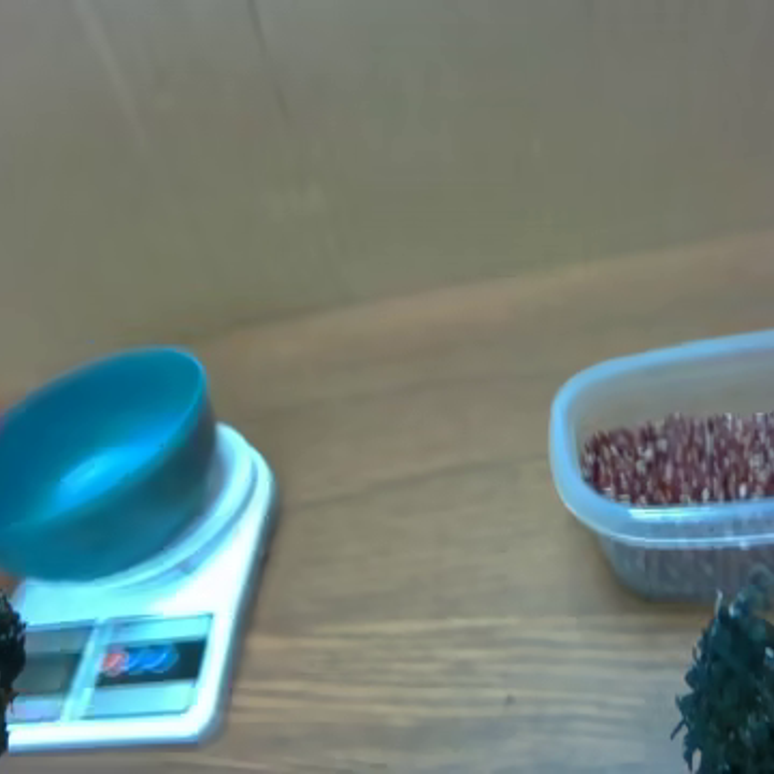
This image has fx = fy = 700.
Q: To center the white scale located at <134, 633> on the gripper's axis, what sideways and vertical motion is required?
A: Left: 12.5 cm and down: 20.6 cm
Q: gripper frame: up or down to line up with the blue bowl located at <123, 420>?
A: Down
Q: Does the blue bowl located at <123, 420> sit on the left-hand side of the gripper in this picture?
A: Yes
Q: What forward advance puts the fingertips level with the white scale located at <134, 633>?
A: 21.2 cm
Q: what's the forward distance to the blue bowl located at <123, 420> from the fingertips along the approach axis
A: 35.6 cm
